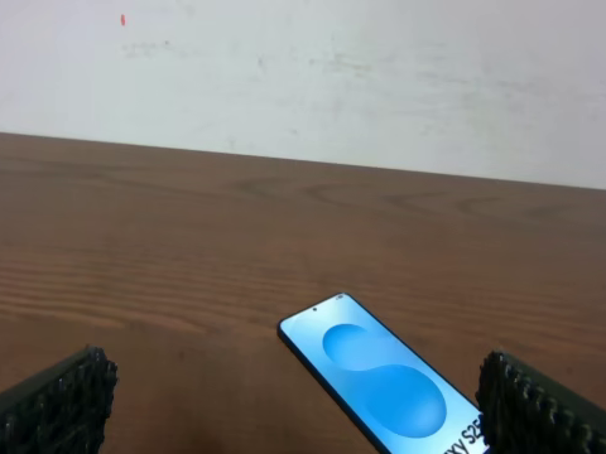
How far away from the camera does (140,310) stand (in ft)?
1.046

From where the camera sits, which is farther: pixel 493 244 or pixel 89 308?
pixel 493 244

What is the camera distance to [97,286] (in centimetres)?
33.6

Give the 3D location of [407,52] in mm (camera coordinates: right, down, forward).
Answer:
(139, -234, 547)

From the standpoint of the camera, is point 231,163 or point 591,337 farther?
point 231,163

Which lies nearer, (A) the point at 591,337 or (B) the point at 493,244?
(A) the point at 591,337

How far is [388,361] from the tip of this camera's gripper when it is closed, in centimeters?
22.4

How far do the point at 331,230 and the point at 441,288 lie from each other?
0.132m

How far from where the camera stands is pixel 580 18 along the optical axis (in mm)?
534

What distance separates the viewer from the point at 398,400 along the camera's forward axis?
0.273m

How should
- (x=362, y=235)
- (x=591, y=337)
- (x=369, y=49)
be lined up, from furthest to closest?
(x=369, y=49)
(x=362, y=235)
(x=591, y=337)

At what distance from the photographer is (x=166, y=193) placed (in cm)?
48.2

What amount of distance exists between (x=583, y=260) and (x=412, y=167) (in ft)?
0.849

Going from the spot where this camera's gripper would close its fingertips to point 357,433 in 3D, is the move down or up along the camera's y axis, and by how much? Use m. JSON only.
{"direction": "down", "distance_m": 0.095}

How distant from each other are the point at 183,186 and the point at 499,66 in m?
0.452

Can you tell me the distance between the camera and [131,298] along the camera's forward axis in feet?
1.081

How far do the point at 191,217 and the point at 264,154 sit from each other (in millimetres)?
205

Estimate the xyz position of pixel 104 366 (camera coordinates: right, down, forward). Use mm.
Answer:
(-45, 32, 92)

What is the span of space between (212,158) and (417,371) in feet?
1.350

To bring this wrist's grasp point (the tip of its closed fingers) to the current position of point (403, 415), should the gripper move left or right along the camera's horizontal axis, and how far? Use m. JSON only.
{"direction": "right", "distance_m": 0.066}

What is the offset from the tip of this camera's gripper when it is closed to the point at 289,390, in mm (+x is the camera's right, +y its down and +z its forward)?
(-7, 76, 181)

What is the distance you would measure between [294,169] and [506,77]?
12.63 inches

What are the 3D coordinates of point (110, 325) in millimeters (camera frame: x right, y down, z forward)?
(-143, 74, 303)

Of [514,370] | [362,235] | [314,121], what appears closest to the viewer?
[514,370]

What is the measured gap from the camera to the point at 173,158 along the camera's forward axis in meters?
0.568

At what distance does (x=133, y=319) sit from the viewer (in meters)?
0.310

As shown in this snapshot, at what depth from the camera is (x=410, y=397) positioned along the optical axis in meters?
0.275
